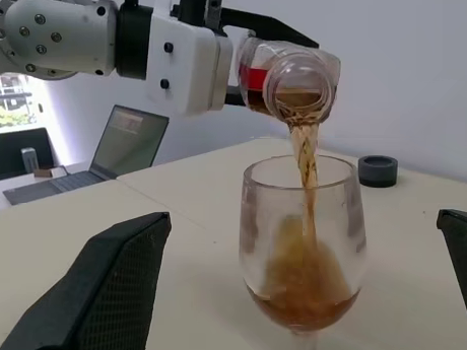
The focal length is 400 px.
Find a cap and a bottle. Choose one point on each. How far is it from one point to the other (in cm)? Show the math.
Cap: at (377, 170), depth ≈ 60.4 cm
Bottle: at (286, 79), depth ≈ 20.8 cm
Difference in the image plane ≈ 16.3 cm
Depth difference = 60.4 − 20.8 = 39.6 cm
Distance = √(difference in the image plane² + depth difference²) = √(16.3² + 39.6²) = 42.8 cm
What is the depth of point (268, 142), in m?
0.863
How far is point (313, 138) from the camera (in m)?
0.218
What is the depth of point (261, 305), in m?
0.209
